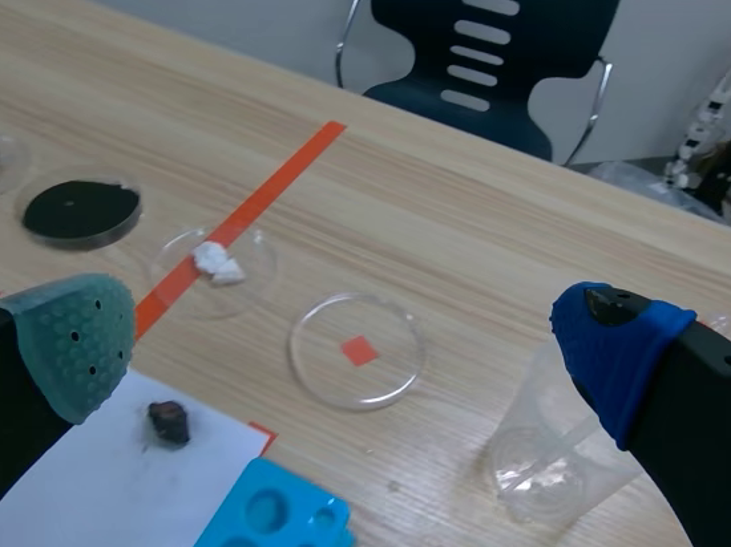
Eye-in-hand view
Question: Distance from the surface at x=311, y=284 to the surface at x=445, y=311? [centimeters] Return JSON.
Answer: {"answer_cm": 10.3}

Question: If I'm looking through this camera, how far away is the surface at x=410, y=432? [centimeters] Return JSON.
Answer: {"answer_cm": 32.3}

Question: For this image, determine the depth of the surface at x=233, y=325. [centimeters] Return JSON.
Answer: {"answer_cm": 36.3}

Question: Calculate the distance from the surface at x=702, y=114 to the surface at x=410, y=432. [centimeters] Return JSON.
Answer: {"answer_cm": 162.2}

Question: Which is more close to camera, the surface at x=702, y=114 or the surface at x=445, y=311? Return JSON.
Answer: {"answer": "surface at x=445, y=311"}

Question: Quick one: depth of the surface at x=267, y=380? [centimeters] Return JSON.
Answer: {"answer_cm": 33.8}

